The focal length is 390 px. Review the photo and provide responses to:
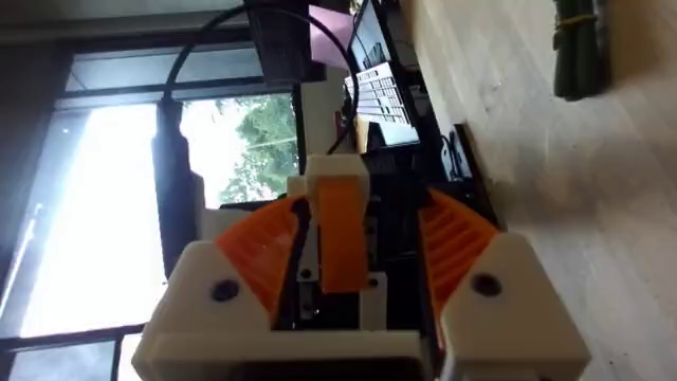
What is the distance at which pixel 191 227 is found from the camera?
29.1cm

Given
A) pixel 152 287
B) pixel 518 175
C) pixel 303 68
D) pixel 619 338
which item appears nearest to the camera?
pixel 619 338

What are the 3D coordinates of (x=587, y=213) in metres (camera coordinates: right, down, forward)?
(0.167, 0.019, 0.265)

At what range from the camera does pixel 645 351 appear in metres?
0.23

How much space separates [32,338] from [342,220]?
321.0 centimetres

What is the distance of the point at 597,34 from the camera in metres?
0.24

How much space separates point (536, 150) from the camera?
0.32 m

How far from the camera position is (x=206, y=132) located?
367.7cm

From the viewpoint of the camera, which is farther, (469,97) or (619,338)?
(469,97)

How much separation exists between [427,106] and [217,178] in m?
3.08

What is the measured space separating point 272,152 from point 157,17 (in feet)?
5.19

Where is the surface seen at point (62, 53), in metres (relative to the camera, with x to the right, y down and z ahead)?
(-2.572, -1.213, 3.555)

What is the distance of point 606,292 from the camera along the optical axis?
253mm

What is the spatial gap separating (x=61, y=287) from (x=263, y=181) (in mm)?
1674

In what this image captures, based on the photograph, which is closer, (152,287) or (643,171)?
(643,171)

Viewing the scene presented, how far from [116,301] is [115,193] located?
91.2 centimetres

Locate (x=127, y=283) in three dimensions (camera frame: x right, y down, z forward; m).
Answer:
(-1.571, 0.712, 2.821)

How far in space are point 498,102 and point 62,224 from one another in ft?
11.41

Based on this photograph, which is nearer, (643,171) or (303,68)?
(643,171)

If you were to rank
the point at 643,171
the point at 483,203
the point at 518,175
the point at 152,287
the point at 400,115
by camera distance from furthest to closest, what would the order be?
the point at 152,287 → the point at 400,115 → the point at 483,203 → the point at 518,175 → the point at 643,171

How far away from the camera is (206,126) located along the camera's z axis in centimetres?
370.8

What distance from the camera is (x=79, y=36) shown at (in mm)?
3414

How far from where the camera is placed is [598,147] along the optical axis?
0.827 ft
